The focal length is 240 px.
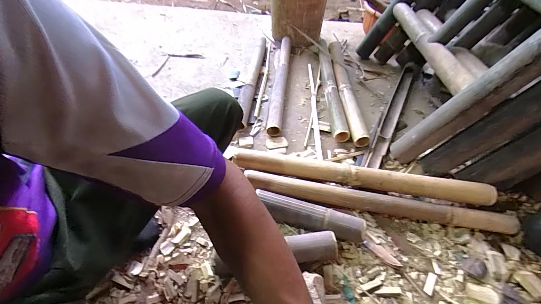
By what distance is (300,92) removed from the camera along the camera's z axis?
3.163ft

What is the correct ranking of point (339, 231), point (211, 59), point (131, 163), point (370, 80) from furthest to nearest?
point (211, 59) → point (370, 80) → point (339, 231) → point (131, 163)

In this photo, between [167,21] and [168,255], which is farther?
[167,21]

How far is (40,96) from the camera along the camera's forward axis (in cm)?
14.3

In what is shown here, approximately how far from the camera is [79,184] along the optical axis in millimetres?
360

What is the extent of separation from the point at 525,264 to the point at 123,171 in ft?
2.606

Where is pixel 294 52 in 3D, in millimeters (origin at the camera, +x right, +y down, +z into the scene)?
(118, -488, 1189)

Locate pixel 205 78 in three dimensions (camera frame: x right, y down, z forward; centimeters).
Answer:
(-27.7, -31.7, 104.6)

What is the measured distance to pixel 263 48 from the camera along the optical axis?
1127 millimetres

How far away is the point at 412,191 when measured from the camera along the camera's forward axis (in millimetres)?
616

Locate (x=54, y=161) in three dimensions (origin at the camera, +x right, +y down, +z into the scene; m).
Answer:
(-0.151, 0.007, 0.171)

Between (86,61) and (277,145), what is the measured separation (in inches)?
25.30

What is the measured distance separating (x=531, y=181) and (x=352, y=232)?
0.526 meters

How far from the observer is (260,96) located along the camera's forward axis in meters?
0.977

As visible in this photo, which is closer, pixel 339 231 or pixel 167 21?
pixel 339 231

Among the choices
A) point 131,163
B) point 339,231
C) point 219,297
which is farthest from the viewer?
point 339,231

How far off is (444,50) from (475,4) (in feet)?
0.406

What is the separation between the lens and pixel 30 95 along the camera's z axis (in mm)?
139

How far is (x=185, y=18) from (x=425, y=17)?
46.02 inches

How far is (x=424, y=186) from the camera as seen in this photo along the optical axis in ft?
1.973

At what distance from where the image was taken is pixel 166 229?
0.586 metres

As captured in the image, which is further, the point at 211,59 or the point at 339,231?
the point at 211,59

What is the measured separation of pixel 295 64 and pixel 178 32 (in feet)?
2.247
